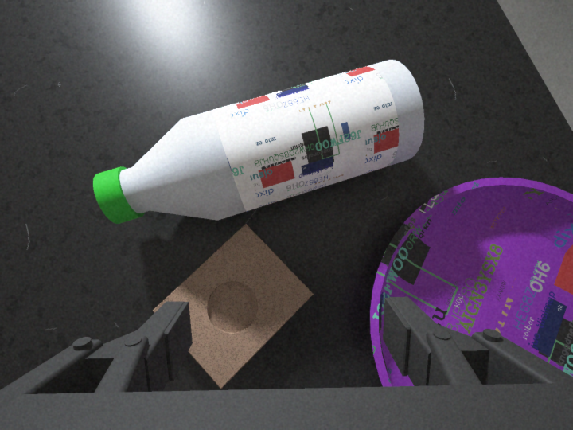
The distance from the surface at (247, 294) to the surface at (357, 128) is 114 millimetres.
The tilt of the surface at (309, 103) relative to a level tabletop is 12°.
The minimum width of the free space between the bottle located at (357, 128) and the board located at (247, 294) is 8 millimetres.
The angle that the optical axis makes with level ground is 79°.
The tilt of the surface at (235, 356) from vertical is 90°.
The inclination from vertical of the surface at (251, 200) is 19°.
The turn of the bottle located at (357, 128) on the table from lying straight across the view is 18°.
